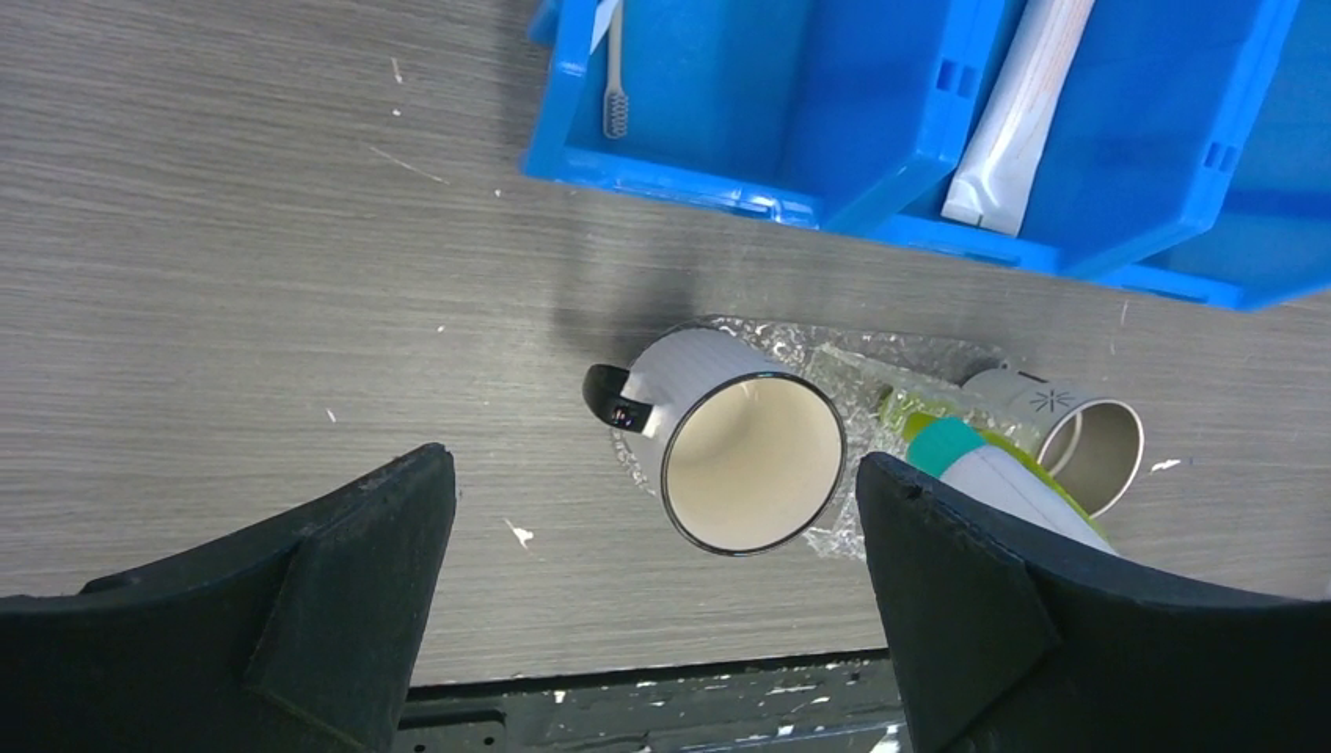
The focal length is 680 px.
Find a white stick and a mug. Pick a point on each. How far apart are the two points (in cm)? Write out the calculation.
White stick: pixel (1000, 160), depth: about 37.8 cm
Mug: pixel (1088, 447), depth: about 41.8 cm
Gap in the image plane: about 18.1 cm
Depth gap = 41.8 - 37.8 = 4.0 cm
Distance = sqrt(gap in the image plane^2 + depth gap^2) = sqrt(18.1^2 + 4.0^2) = 18.5 cm
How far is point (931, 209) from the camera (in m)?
0.40
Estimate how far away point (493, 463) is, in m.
0.37
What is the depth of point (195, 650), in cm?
6.7
